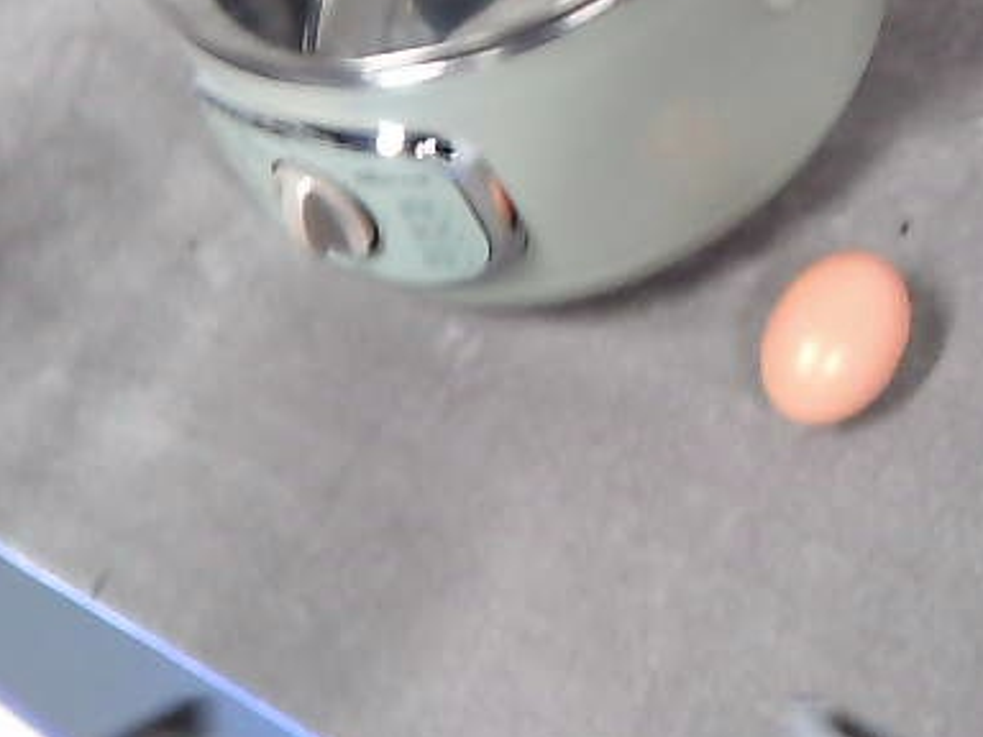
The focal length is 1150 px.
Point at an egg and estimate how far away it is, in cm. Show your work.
Pixel: (838, 326)
Endpoints: (800, 420), (871, 253)
Span in the image = √((871 − 800)² + (420 − 253)²) = 181 px
True span ≈ 5.9 cm
Distance from the camera = focal length × true span / span in the image = 1150 × 5.9 / 181 = 37.5 cm
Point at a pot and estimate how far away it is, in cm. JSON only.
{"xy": [479, 95], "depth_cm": 32.3}
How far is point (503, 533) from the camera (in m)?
0.411
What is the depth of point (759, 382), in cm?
40.2
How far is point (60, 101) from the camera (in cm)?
58.6
